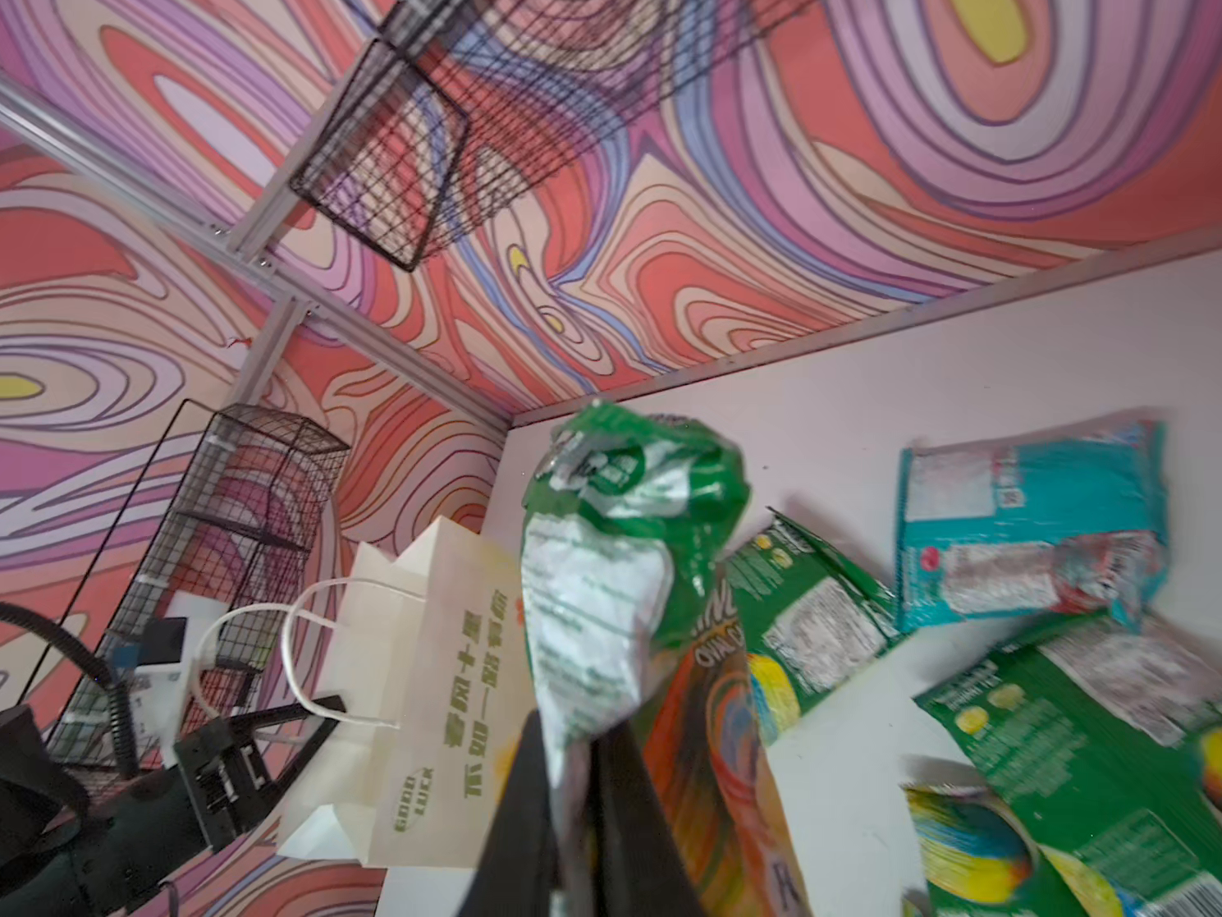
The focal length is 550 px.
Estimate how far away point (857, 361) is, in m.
0.537
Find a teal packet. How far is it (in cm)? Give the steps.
Position in the image: (1029, 524)
Edges: (1028, 440), (1033, 613)
Size in pixels = sqrt((1033 - 1028)^2 + (613 - 440)^2) = 173 px
Physical size ≈ 11.4 cm
Distance = focal length * physical size / size in pixels = 550 * 11.4 / 173 = 36.2 cm
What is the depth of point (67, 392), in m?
0.595
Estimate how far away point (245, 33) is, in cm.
48.4
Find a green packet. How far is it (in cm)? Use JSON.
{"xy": [1177, 805], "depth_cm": 26.1}
